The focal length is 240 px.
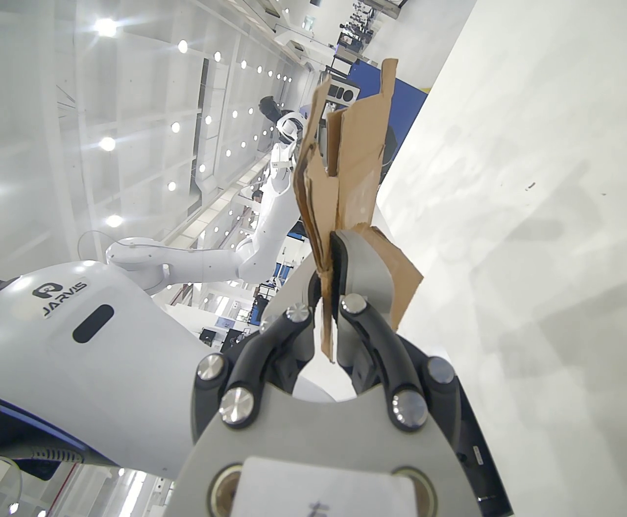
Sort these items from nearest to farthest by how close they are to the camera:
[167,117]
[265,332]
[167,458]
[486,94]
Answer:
[265,332] < [167,458] < [486,94] < [167,117]

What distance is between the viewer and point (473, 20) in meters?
0.490

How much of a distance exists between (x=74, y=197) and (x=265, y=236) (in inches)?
175.06

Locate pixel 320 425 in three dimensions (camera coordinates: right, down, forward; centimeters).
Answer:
(0.0, 4.2, 5.3)

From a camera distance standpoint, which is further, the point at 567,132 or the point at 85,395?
the point at 85,395

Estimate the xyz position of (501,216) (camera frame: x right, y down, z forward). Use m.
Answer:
(0.222, -0.037, 0.286)

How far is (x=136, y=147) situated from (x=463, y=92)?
508.2 centimetres

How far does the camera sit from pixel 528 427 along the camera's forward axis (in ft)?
0.604

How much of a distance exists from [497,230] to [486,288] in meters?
0.073

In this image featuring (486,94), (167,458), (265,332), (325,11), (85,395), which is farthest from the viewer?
(325,11)

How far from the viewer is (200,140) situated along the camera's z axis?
5303mm

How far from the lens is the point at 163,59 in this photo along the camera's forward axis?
367.4cm

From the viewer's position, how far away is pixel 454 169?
403 millimetres

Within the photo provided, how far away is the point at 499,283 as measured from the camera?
10.19 inches

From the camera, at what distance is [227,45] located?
4.814 m

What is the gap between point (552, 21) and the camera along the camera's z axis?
0.283 meters

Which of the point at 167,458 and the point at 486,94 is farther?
the point at 486,94

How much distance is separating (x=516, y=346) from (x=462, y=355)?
6.6cm

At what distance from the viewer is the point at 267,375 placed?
0.068 metres

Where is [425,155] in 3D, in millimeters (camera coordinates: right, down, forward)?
(230, -198, 511)

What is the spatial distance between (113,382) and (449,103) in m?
0.773

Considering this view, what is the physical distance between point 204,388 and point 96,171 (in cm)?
492.0

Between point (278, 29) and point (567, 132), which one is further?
point (278, 29)
